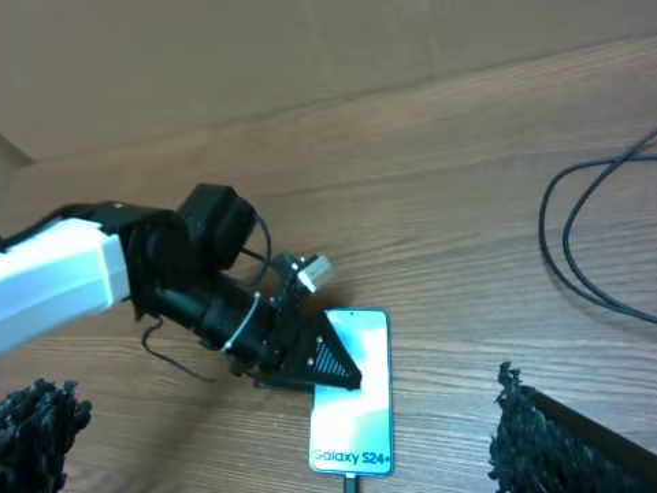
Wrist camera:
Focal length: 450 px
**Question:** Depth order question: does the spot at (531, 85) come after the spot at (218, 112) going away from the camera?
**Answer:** No

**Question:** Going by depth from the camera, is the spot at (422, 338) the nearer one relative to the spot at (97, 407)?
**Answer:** Yes

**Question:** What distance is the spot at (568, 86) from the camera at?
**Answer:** 0.554 m

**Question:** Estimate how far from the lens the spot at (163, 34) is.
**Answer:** 0.606 m

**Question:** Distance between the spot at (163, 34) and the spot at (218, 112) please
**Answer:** 0.151 m

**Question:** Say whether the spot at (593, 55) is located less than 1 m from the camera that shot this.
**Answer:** Yes

